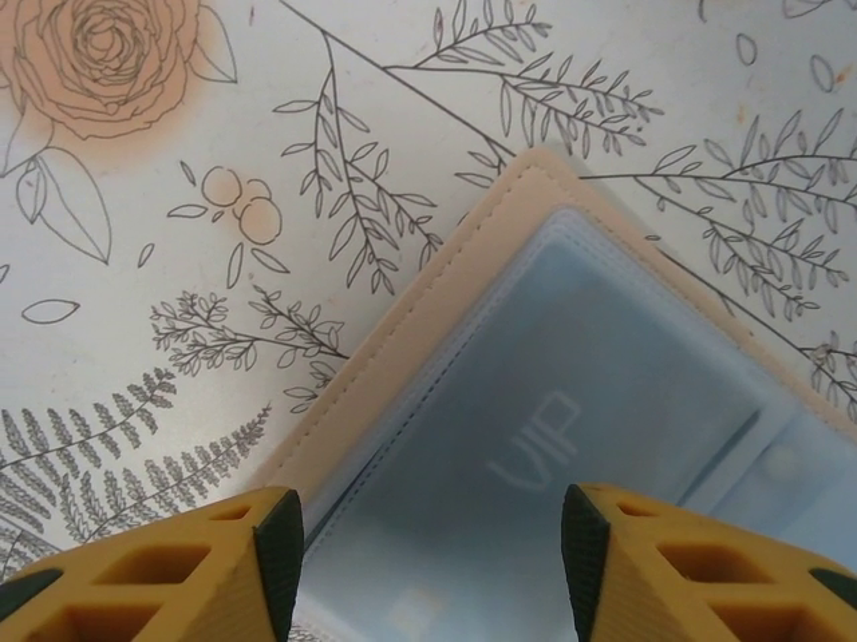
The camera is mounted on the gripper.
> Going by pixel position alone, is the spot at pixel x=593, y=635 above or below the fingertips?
below
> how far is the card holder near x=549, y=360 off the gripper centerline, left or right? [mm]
23 mm right
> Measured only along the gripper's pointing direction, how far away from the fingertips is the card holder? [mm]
about 20 mm
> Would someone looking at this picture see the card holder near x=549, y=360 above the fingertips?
yes
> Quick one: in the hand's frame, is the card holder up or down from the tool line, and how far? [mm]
19 mm up
